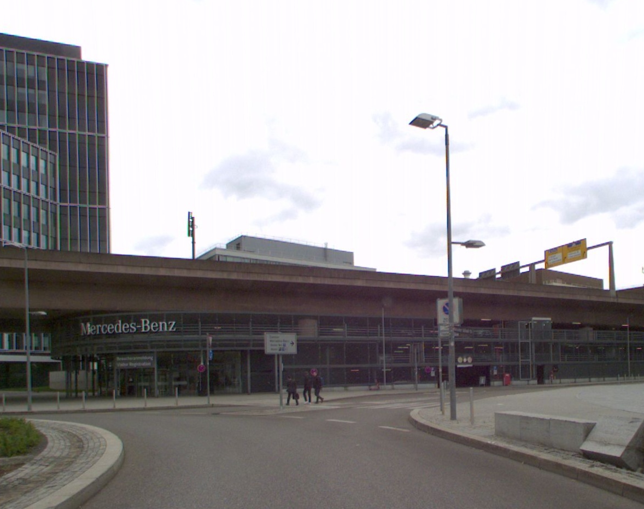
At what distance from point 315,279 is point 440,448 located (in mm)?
41923

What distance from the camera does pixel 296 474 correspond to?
761 centimetres

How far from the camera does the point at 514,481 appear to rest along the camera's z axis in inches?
262

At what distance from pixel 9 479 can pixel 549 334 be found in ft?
198

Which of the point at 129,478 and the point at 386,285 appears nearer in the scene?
the point at 129,478

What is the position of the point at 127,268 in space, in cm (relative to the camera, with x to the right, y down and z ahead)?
(-1559, 142, 4685)

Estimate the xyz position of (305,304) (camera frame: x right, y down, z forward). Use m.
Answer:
(-1.41, 5.10, 55.11)

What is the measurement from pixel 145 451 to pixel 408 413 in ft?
33.9

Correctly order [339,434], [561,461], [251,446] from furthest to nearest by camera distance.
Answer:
[339,434], [251,446], [561,461]

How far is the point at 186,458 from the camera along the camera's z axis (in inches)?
375

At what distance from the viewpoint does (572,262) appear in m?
72.7

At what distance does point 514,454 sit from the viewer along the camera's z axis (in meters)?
8.47

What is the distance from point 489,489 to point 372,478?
1.74m

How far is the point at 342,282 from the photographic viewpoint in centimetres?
5259

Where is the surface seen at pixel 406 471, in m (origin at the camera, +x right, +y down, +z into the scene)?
(1.29, 3.23, 7.58)

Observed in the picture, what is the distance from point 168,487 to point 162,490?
0.21m

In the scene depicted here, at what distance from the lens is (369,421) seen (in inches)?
610

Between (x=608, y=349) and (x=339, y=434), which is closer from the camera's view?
(x=339, y=434)

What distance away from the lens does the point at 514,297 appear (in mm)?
61043

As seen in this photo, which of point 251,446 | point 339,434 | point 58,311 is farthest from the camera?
point 58,311

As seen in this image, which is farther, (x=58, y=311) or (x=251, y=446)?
(x=58, y=311)

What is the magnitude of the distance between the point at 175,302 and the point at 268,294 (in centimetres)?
856

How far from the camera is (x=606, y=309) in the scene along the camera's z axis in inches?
2760
